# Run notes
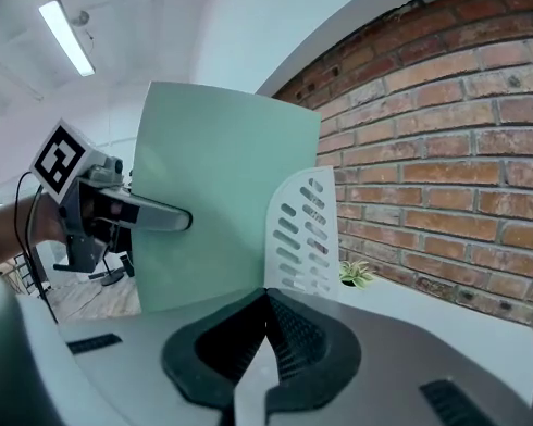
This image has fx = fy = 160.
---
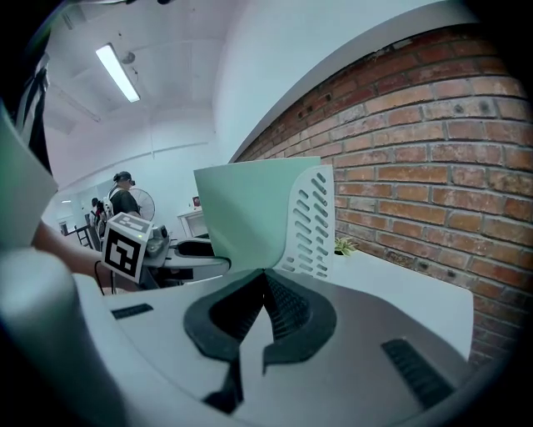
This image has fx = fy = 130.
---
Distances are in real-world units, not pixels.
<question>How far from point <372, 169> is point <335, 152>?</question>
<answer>6.9 inches</answer>
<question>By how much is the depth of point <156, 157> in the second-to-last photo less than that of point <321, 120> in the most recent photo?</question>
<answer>12.6 inches</answer>
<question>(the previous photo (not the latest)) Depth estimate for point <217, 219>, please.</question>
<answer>7.6 inches</answer>
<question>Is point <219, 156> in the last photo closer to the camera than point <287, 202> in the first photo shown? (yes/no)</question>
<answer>No</answer>
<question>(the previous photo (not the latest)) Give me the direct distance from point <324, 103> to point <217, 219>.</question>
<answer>21.7 inches</answer>
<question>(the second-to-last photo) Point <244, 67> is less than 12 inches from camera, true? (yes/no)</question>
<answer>No</answer>
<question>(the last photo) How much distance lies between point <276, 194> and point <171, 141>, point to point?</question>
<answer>125.8 inches</answer>
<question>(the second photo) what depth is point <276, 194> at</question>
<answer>8.4 inches</answer>
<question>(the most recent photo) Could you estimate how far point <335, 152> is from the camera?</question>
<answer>18.9 inches</answer>
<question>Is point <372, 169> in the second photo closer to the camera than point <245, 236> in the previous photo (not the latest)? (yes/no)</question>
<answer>No</answer>
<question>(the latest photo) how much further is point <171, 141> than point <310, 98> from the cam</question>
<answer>66.7 inches</answer>
